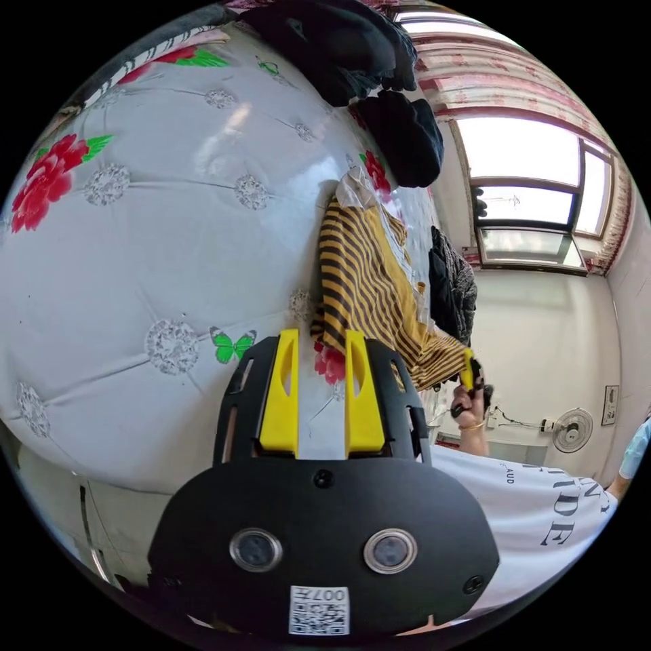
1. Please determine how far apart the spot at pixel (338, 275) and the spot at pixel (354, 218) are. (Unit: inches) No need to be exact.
~4 in
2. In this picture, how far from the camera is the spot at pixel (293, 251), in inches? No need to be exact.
I'd estimate 7 in.
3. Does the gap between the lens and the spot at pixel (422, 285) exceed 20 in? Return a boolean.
true
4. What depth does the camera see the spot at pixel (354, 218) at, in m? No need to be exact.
About 0.22 m from the camera.
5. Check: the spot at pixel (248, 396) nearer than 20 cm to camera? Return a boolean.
true
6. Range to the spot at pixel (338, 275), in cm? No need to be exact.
It's about 19 cm away.
